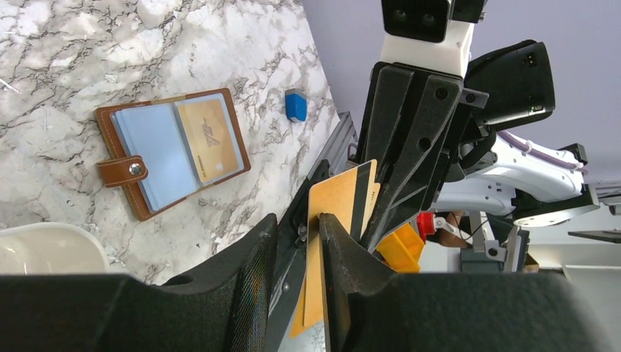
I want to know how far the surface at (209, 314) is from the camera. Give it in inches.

1.9

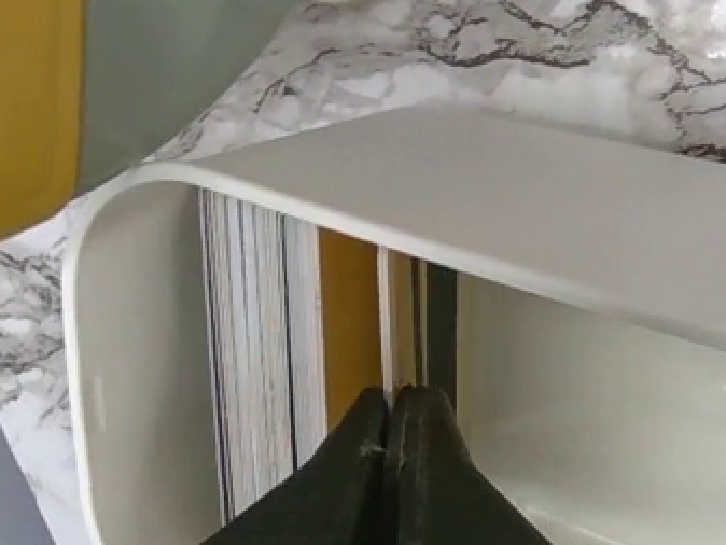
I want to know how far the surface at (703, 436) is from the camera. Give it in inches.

7.4

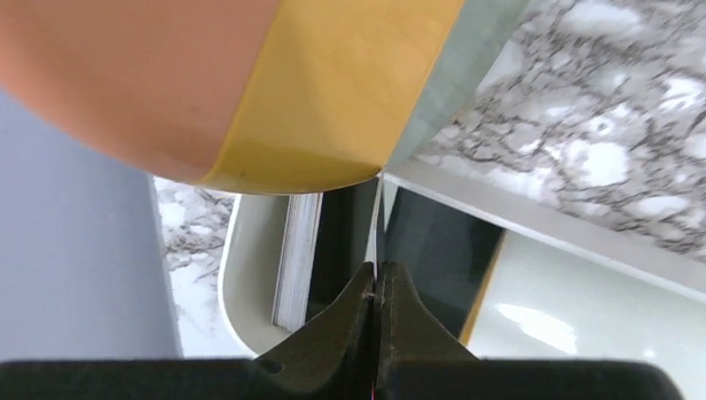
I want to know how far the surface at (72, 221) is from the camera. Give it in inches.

13.9

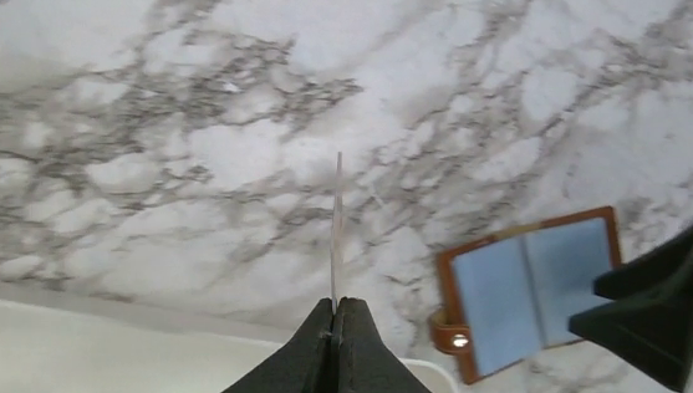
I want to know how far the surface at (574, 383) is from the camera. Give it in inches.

17.4

